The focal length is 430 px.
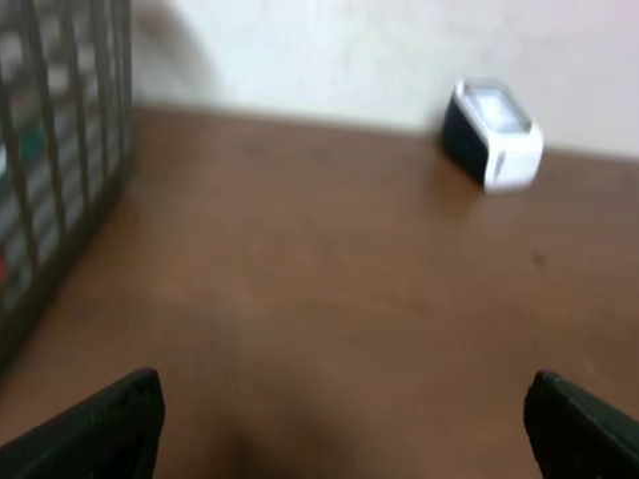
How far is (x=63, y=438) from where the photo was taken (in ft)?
0.223

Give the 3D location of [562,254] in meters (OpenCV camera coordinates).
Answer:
(0.246, 0.015, 0.423)

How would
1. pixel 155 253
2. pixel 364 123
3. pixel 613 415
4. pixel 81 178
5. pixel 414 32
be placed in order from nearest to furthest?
pixel 613 415 → pixel 81 178 → pixel 155 253 → pixel 414 32 → pixel 364 123

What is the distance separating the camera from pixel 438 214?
0.452 metres

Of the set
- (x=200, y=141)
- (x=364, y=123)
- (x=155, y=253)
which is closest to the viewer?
(x=155, y=253)

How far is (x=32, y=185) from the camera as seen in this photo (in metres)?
0.245

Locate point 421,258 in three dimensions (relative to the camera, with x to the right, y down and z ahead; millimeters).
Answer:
(93, 17, 389)

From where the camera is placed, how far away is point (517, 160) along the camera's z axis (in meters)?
0.494

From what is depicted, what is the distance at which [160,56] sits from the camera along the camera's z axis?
555 mm

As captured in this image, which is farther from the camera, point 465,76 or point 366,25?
point 465,76

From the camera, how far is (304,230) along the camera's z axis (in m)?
0.400

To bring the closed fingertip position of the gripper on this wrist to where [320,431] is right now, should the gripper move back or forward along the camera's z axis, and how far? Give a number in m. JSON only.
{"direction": "forward", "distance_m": 0.157}

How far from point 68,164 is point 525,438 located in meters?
0.338

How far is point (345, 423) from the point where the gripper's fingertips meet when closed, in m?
0.180

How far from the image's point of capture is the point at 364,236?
0.406 metres

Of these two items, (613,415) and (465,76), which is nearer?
(613,415)

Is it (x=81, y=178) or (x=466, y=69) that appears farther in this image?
(x=466, y=69)

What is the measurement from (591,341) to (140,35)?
588 millimetres

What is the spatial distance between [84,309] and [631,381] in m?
0.396

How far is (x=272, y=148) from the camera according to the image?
518mm

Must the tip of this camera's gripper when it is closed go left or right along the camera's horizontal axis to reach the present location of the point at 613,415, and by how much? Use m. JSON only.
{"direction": "right", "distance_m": 0.044}

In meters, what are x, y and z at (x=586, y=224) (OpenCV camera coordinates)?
(0.306, -0.018, 0.477)

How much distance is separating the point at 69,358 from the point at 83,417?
23.1 cm

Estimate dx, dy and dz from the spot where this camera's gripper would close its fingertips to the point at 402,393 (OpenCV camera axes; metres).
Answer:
(0.050, 0.066, 0.183)

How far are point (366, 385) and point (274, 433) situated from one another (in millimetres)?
66

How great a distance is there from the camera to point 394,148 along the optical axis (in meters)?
0.563

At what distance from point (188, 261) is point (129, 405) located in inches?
10.67
